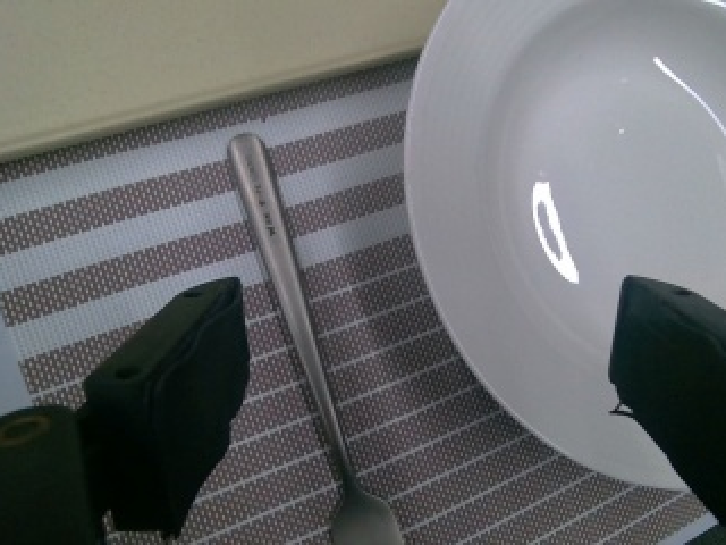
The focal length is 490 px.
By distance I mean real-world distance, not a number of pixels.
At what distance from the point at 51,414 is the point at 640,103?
22.3cm

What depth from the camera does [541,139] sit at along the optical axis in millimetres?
189

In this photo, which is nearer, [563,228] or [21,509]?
[21,509]

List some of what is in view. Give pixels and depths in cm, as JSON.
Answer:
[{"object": "metal utensil", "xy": [282, 262], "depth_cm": 17.4}, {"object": "white plate", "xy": [645, 205], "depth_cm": 19.8}, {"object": "beige tray", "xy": [134, 57], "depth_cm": 17.1}]

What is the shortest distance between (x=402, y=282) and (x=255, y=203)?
0.061 metres

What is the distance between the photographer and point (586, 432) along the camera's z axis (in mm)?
159

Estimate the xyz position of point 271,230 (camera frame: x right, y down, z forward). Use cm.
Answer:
(-3.2, -1.5, 17.3)

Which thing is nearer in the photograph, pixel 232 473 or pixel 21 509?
pixel 21 509

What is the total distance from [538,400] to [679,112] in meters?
0.141

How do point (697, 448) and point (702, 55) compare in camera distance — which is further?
point (702, 55)

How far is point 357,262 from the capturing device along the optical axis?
0.183 metres

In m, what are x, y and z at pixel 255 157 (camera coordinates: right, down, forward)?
(-0.037, -0.040, 0.174)

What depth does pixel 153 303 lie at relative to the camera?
16.8 centimetres

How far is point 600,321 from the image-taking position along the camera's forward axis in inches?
7.39

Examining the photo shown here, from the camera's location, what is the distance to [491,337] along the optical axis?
0.157 meters

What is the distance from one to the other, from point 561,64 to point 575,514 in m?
0.176

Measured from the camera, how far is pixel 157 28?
0.571 feet

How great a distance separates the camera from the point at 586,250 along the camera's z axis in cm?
19.2
